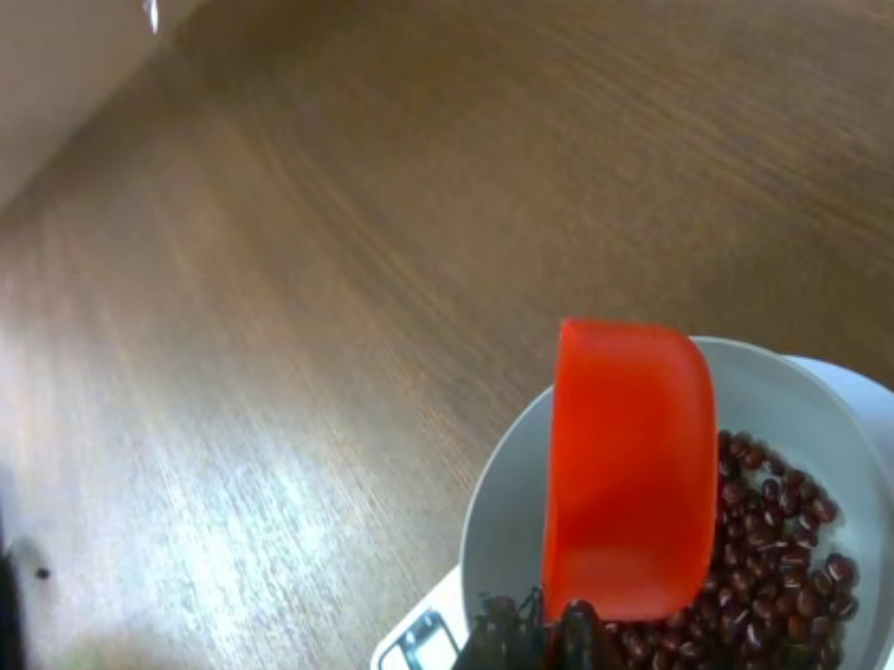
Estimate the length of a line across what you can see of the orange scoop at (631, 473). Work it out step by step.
Actual size ~ 2.6 cm
Endpoints: (549, 468), (717, 479)
Size in the image = sqrt((717 - 549)**2 + (479 - 468)**2) = 168 px
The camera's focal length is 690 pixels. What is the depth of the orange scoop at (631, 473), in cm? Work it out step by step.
Depth = focal length * actual size / size in the image = 690 * 2.6 / 168 = 10.7 cm
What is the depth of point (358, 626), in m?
0.316
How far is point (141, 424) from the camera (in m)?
0.460
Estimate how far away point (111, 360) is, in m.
0.513
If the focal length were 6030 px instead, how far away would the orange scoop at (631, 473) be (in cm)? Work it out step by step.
Depth = focal length * actual size / size in the image = 6030 * 2.6 / 168 = 93.3 cm
